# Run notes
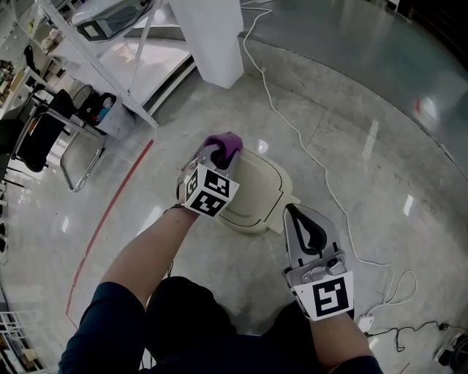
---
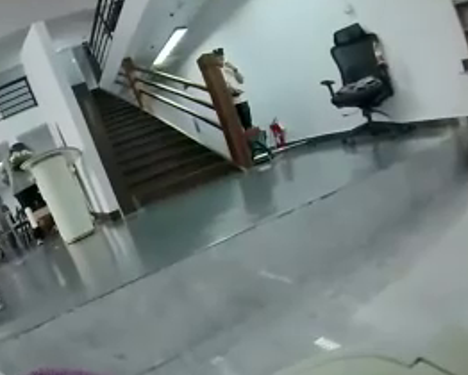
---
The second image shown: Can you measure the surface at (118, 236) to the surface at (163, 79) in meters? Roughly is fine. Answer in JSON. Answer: {"answer_m": 3.4}
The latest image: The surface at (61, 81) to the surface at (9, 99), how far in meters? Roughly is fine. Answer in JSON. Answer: {"answer_m": 3.9}
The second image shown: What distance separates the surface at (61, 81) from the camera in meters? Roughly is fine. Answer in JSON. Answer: {"answer_m": 2.2}
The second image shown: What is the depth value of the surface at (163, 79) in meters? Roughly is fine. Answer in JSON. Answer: {"answer_m": 4.2}
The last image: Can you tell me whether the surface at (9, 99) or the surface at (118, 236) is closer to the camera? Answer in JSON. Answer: {"answer": "surface at (118, 236)"}
